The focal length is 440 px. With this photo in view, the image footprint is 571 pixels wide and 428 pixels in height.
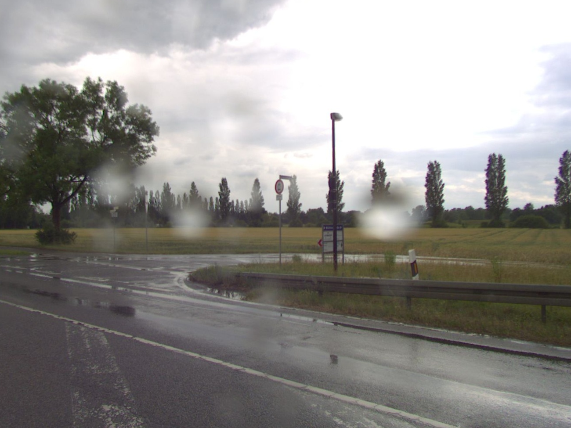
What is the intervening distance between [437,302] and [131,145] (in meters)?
29.1

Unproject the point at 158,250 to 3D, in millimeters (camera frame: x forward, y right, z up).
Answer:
(31161, -9288, -2610)

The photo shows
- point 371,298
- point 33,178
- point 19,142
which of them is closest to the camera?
point 371,298

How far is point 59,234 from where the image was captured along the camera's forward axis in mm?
31644

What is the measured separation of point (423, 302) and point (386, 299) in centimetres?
70

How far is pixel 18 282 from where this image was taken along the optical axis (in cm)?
1152

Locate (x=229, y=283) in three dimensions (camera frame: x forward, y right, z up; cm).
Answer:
(1157, -152, -180)

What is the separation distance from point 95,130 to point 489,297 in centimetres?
3465

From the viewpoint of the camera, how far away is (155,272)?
15107mm

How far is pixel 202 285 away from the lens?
11608mm

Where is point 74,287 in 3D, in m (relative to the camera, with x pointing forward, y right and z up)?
(10.68, -5.42, -1.85)

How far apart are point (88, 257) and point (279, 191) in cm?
1199

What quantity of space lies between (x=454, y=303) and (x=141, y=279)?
8.67 m

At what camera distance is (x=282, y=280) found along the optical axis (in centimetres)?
1038

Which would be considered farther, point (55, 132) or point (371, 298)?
point (55, 132)

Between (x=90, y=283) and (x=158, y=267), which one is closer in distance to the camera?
(x=90, y=283)

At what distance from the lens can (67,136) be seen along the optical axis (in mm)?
29468

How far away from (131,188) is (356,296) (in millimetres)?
24717

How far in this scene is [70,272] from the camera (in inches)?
585

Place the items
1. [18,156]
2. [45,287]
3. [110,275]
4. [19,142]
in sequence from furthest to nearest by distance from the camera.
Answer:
[18,156] > [19,142] > [110,275] > [45,287]

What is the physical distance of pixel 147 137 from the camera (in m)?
35.3

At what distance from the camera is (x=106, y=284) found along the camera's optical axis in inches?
453

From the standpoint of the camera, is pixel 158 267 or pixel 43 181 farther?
pixel 43 181
